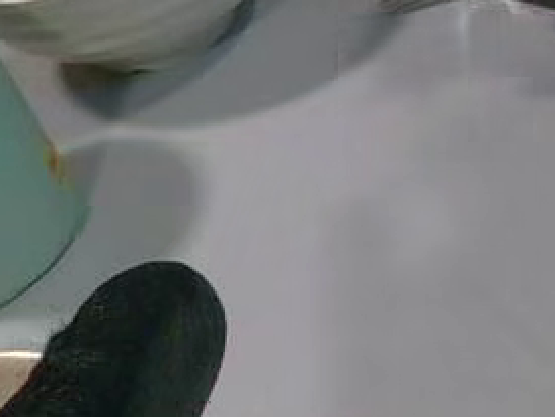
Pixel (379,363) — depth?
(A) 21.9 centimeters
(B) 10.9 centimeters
A
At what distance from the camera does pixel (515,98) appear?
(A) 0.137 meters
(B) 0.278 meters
B
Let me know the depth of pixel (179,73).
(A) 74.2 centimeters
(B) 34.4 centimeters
B
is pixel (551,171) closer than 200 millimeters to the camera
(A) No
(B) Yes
A
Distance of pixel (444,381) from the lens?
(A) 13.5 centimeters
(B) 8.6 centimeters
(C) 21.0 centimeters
C
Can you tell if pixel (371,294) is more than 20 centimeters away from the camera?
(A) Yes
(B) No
A
